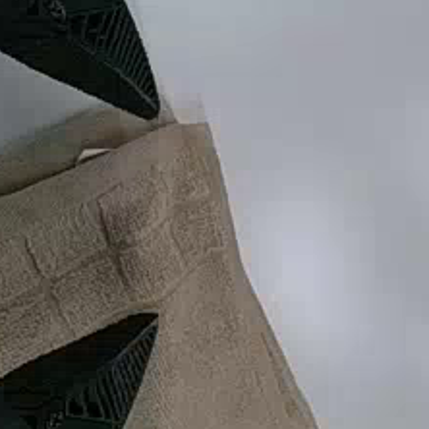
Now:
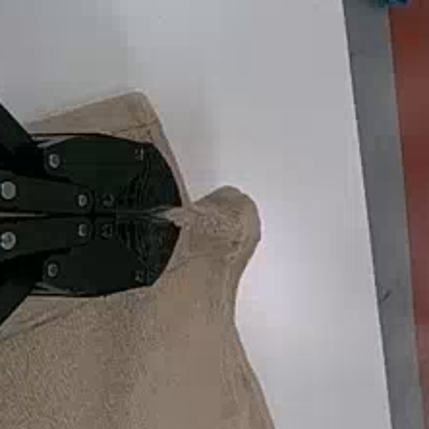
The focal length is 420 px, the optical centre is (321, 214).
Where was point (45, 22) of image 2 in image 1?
out of view
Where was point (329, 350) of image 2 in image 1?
[402, 324]
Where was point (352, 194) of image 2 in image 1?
out of view
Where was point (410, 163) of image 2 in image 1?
out of view
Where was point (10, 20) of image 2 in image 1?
out of view
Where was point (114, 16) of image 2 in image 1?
out of view
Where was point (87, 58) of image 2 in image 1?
out of view
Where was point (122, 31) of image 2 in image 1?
out of view
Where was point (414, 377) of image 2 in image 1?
out of view
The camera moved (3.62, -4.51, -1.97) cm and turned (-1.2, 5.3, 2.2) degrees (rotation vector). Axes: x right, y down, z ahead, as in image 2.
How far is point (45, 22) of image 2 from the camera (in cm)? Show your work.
Same point in image 1: out of view, so can't triangulate
Depth ≈ 20.2 cm
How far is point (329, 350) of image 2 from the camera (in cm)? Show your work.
Same point in image 1: (402, 324)
Lens distortion: small
With the camera's turn undone = (402, 324) rotated by (1.2, -5.3, -2.2) degrees = (366, 311)
Disparity in y = 311 - 350 = -39 px
Pixels from centre = 311 - 214 = 97 px
Depth = (focal length * move down - pixels from centre * move ahead) / disparity = (420 * (-4.51) - 97 * (-1.97)) / (-39) = (-1894.2 - (-191.09)) / (-39) = -1703.11 / (-39) = 43.7 cm
